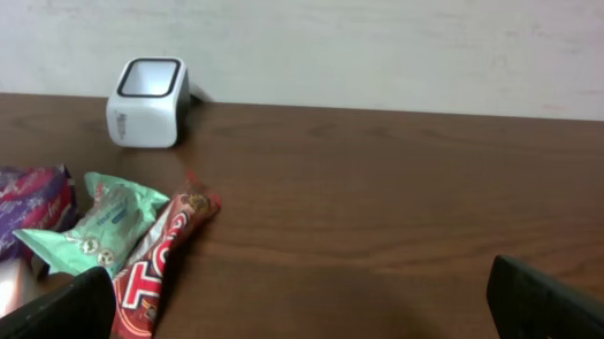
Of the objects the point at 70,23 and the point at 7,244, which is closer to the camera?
the point at 7,244

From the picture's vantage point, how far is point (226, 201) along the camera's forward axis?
1.291ft

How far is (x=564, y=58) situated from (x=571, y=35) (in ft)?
0.11

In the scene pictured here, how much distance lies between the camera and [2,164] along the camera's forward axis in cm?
43.6

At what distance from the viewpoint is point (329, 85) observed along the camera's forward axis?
0.59m

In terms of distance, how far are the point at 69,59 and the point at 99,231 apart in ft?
1.43

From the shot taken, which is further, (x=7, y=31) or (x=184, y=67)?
(x=7, y=31)

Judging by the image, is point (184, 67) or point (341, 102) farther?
point (341, 102)

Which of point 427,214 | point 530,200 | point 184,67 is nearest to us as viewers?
point 427,214

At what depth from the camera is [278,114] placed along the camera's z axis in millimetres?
583

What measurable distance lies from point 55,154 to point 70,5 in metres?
0.25

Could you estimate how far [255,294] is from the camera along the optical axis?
0.29 meters

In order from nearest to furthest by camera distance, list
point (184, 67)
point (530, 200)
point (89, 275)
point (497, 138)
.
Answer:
point (89, 275) → point (530, 200) → point (184, 67) → point (497, 138)

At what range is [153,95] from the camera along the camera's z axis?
0.46 m

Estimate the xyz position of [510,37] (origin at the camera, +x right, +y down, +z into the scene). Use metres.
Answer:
(0.303, -0.193, 0.543)

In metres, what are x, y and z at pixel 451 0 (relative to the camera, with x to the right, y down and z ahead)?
(0.209, -0.237, 0.519)

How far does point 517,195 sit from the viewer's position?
1.380ft

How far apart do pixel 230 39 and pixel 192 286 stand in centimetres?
39.3

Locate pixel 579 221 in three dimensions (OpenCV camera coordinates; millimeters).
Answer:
(282, 52, 385)

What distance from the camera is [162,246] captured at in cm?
27.7

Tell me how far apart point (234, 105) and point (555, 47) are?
0.49 m

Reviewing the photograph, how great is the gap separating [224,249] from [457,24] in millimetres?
453

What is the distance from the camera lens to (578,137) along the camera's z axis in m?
0.55
